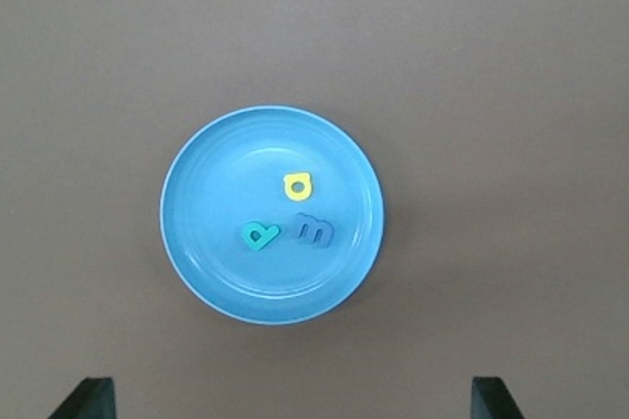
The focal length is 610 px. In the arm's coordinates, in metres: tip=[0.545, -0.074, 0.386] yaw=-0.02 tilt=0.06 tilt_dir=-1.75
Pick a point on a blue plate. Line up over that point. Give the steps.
Blue plate: at (268, 256)
Going straight down, the gripper lands at: (325, 170)
Error right in the image ≈ -0.054 m
Error up in the image ≈ -0.079 m
Image right, in the arm's axes = (cos(yaw), sin(yaw)) = (cos(-0.02), sin(-0.02)) = (1.000, -0.020)
Image up, in the arm's axes = (-sin(yaw), cos(yaw)) = (0.020, 1.000)
Move = error right × image right + error up × image up = -0.054 × (1.000, -0.020) + (-0.079) × (0.020, 1.000) = (-0.056, -0.078) m
Target = tip + move = (0.545, -0.074) + (-0.056, -0.078) = (0.489, -0.152) m
Length of the move = √((-0.056)² + (-0.078)²) = 0.096 m
Lined up before the move (within 0.02 m)? 0.096 ≥ 0.02, so no
